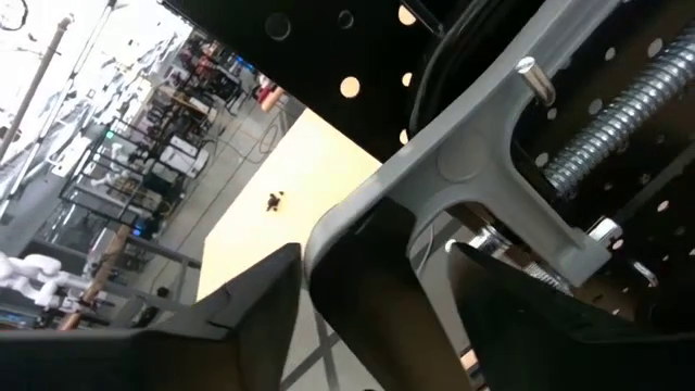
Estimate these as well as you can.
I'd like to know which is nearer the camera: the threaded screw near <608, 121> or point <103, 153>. threaded screw near <608, 121>
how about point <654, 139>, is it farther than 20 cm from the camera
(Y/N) N
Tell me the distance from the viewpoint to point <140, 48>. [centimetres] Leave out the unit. 354.4
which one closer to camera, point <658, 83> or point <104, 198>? point <658, 83>
